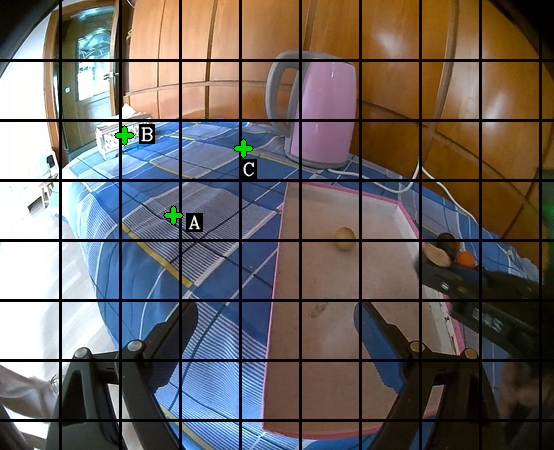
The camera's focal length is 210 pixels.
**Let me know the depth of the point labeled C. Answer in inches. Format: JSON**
{"estimate_in": 18.8}

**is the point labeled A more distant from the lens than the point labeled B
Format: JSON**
{"estimate": false}

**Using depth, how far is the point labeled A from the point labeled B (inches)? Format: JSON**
{"estimate_in": 16.3}

